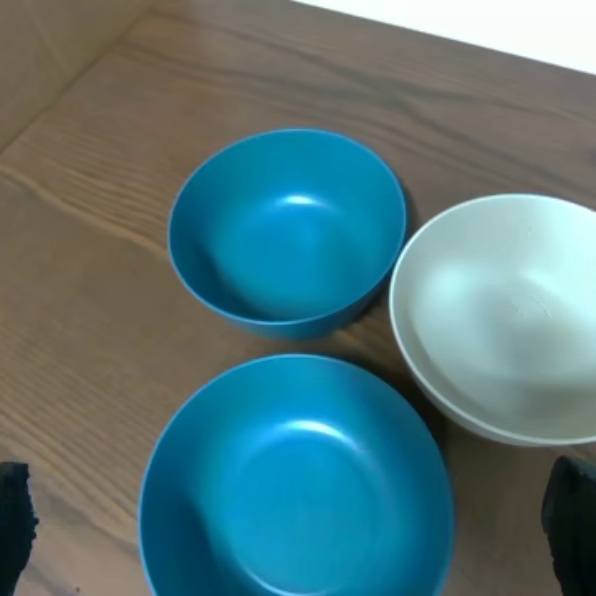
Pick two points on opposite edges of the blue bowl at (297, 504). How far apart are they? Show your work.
True span ≈ 16.8 cm
Edges: (146, 475), (446, 475)
Span in pixels = 446 - 146 = 300 px
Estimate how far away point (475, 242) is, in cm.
38.3
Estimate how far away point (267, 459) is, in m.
0.358
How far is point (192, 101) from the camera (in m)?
0.545
